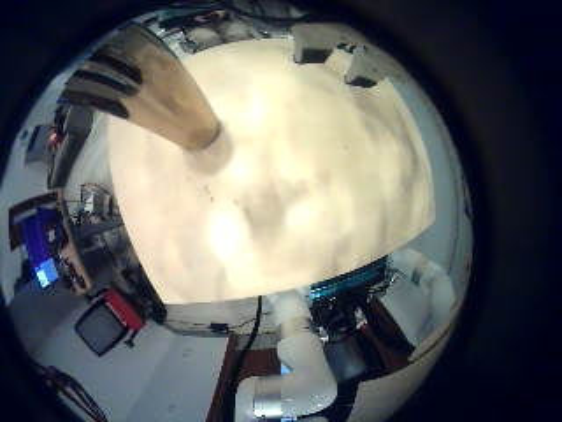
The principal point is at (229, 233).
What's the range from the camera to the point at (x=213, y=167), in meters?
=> ~0.265 m.
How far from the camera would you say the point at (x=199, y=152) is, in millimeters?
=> ~258 mm.
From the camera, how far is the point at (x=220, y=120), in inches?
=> ~9.1 in.
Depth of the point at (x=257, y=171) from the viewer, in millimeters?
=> ~253 mm.
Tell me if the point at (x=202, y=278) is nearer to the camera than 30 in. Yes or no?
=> Yes.
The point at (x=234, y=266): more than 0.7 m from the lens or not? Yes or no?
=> No.
